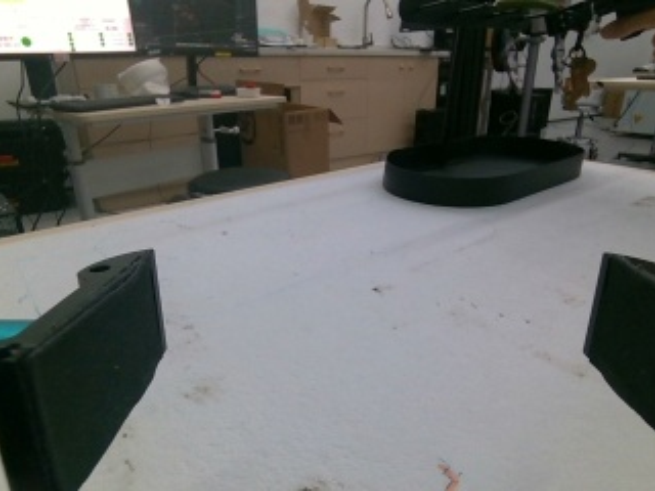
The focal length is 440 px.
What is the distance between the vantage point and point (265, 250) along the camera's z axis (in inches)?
13.84

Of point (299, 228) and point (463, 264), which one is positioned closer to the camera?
point (463, 264)

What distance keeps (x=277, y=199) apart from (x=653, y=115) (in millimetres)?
4317

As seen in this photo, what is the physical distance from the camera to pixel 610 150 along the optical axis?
3.653m

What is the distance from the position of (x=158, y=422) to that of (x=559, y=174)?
0.504 metres

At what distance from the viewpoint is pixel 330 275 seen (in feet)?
1.004

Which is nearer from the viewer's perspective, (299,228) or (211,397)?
(211,397)

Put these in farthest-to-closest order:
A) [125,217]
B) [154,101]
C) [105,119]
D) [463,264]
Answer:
[154,101], [105,119], [125,217], [463,264]

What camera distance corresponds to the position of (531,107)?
3555 mm

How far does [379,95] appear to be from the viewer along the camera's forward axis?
317.1 centimetres

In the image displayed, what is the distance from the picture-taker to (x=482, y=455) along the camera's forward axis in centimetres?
15.9

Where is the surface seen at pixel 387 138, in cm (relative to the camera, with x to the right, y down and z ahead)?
(45.5, -80.9, 333.3)

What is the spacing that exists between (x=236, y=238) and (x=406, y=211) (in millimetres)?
167

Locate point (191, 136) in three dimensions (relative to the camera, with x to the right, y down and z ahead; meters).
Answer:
(-0.627, -0.505, 2.038)

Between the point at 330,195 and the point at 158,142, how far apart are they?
5.559 feet

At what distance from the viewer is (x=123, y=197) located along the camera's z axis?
6.035ft

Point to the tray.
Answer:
(484, 170)

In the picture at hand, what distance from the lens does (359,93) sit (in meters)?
3.047
